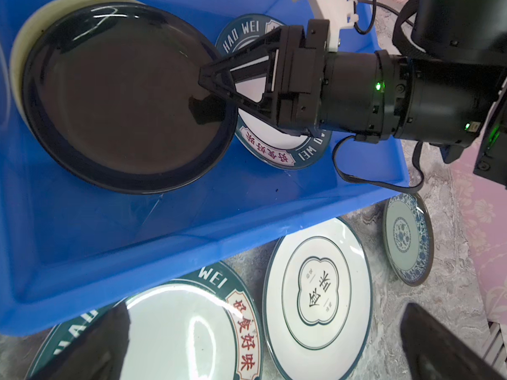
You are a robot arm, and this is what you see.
(1) left or right for the black plate @ (x=123, y=95)
Solution: Left for the black plate @ (x=123, y=95).
(2) How far is the black plate @ (x=123, y=95) from where the picture was taken?
Solution: That's 8.7 in.
(3) Looking at the wrist feed, should the fingers be moved up or down to point at the black plate @ (x=123, y=95)?
Solution: Move up in the image.
